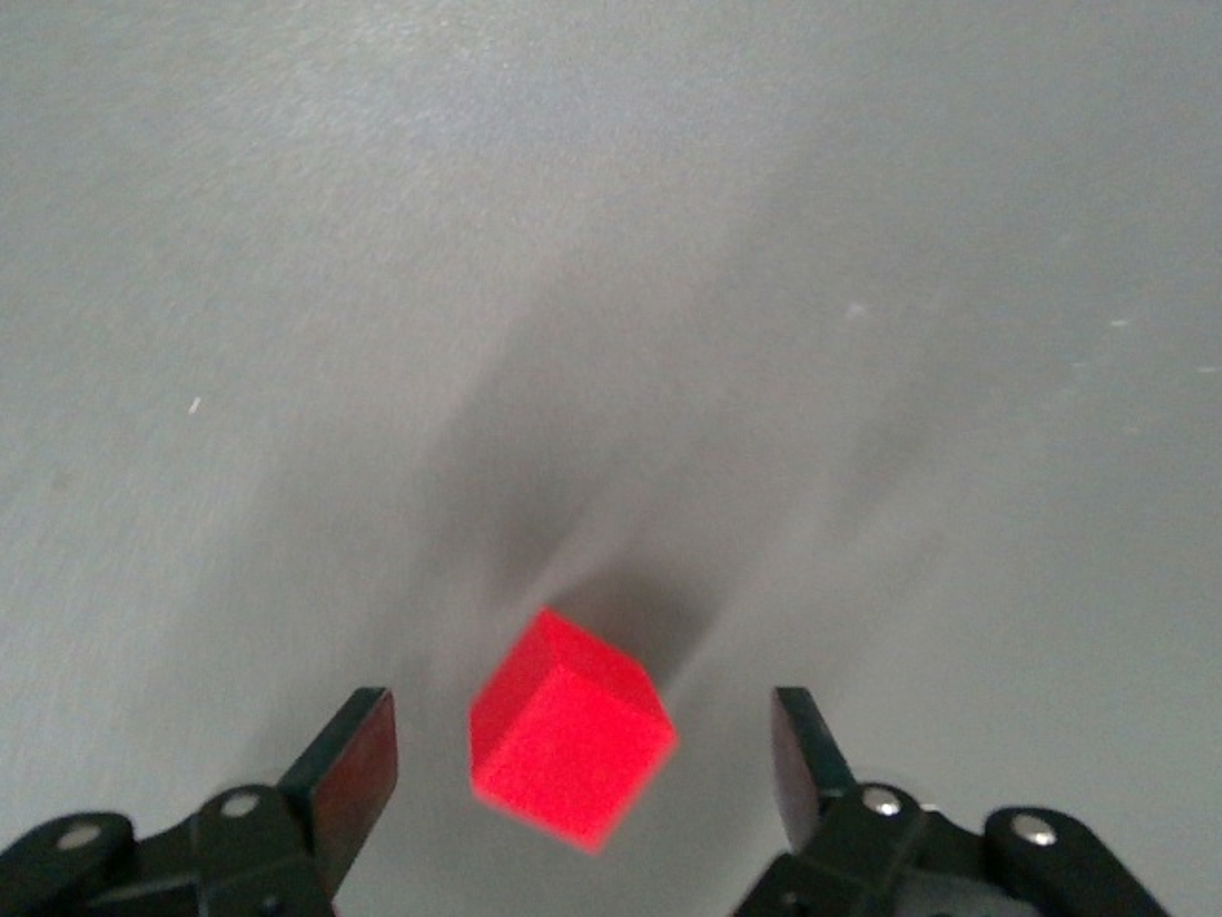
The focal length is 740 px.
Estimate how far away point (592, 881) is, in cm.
21.9
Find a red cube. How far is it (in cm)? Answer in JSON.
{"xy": [569, 725], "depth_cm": 16.2}
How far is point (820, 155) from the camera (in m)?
0.190
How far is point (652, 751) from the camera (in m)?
0.166
